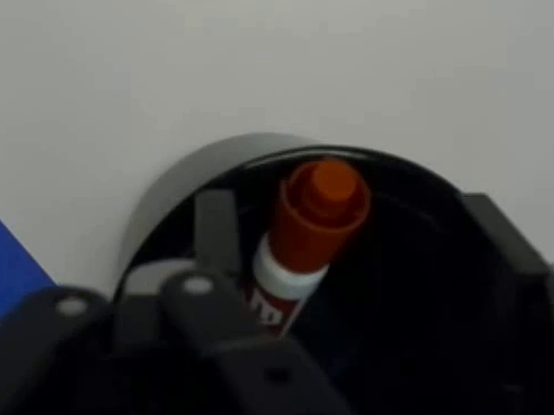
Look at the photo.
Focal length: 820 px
Operator: Given point (252,121) and point (322,180), return the one farther from the camera.
Robot: point (252,121)
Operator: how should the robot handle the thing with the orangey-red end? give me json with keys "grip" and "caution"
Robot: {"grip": "close the fingers gently around its sides and lift it along its length", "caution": "don't pull on just the end, and avoid knocking the rim on the way out"}
Operator: Based on this photo, what's the distance between point (5,409) and point (269,123)? Give it in centimeters.
Robot: 19.1 centimetres
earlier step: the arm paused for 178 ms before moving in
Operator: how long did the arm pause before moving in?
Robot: 178 ms
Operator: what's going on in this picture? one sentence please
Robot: a dark gripper is reaching over a round container with a black inside, where an orange-red and white marker is leaning, all on a pale surface.
Operator: How far is point (5,409) from where the picture was taken? Give it in centimeters.
Robot: 9.5 centimetres
Operator: Farther one, point (24,196) or the cap @ (316,220)?
Robot: point (24,196)
